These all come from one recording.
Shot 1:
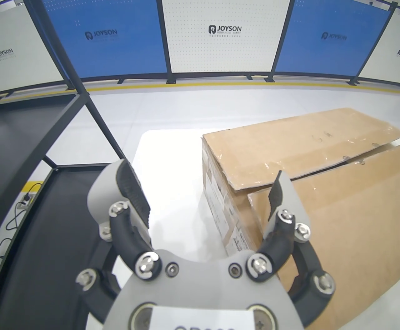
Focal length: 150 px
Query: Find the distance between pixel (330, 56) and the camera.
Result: 6.4 feet
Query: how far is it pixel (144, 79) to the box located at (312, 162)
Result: 8.4 feet
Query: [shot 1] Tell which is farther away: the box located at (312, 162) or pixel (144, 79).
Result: Pixel (144, 79)
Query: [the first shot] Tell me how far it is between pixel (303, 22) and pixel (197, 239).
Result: 8.7 feet
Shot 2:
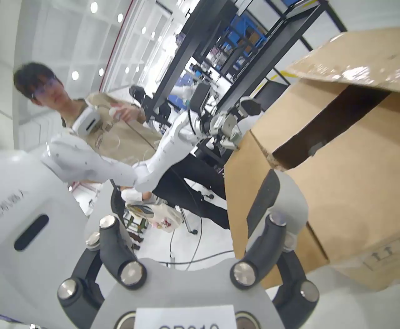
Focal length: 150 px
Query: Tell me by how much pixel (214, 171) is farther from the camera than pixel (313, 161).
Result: 2.8 feet
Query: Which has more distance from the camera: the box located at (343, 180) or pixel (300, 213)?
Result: The box located at (343, 180)
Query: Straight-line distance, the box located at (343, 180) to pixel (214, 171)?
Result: 2.9 feet
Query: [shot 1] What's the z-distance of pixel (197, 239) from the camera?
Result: 0.9 feet
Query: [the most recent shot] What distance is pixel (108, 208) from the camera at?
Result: 0.3 feet
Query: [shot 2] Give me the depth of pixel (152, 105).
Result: 2.5 feet
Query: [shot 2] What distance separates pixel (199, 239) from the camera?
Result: 5.0 feet
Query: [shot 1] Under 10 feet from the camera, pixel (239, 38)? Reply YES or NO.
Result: YES
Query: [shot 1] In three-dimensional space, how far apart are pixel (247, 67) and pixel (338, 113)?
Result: 7.4 feet
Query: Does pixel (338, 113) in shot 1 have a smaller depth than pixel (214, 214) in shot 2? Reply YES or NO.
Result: YES
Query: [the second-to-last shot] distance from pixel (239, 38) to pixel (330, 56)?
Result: 4.5 feet
